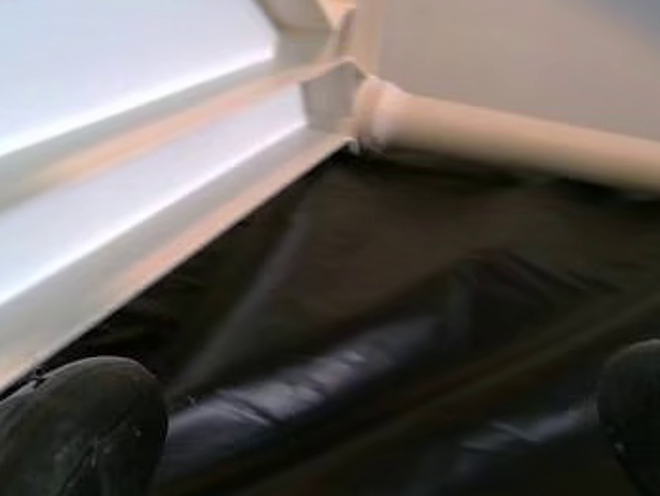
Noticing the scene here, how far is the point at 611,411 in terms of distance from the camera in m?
0.093

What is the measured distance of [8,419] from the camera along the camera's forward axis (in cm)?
7.4

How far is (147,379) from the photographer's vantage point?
9.6 centimetres

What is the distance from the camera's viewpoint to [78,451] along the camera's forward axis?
0.243 ft

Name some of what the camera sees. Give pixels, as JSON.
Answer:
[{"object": "ribbed underside", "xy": [2, 204]}]

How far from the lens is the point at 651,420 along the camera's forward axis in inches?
3.33
